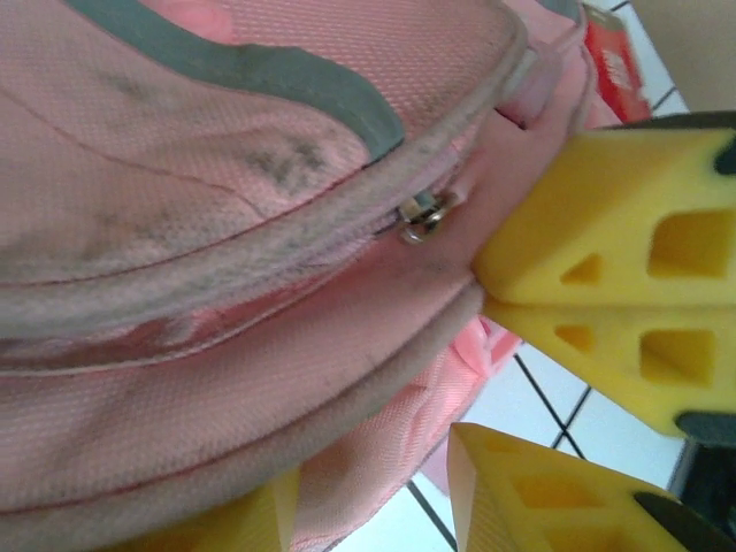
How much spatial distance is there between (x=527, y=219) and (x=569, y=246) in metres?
0.01

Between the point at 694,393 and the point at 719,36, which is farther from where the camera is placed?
the point at 719,36

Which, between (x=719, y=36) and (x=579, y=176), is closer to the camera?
(x=579, y=176)

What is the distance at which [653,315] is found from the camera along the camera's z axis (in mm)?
72

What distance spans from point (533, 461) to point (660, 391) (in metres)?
0.03

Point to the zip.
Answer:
[423,215]

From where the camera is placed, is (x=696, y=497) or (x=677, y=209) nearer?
(x=677, y=209)

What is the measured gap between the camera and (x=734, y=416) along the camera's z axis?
0.242ft

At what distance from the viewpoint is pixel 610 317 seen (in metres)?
0.07

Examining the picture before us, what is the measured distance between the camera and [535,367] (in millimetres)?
273

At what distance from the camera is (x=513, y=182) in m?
0.10

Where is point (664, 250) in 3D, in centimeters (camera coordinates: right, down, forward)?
(4.9, -0.5, 7.4)

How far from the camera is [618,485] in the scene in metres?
0.07

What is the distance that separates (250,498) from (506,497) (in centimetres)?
3.6

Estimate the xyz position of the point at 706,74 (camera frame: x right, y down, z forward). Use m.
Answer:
(0.370, -0.222, 0.489)

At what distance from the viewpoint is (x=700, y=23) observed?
47.2cm

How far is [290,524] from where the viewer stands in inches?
3.29

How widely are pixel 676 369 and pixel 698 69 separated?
0.57 metres
